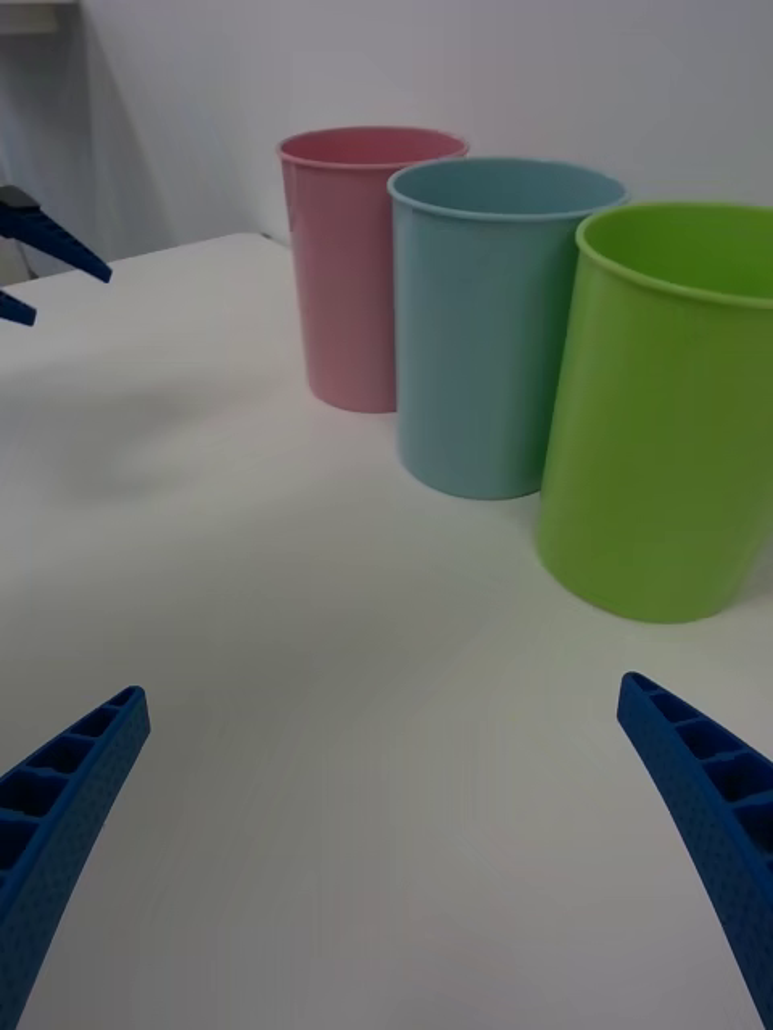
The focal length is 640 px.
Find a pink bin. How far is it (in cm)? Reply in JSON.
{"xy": [353, 276], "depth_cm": 52.8}
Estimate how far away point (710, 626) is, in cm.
41.6
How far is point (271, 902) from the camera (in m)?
0.294
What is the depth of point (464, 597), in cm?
43.8
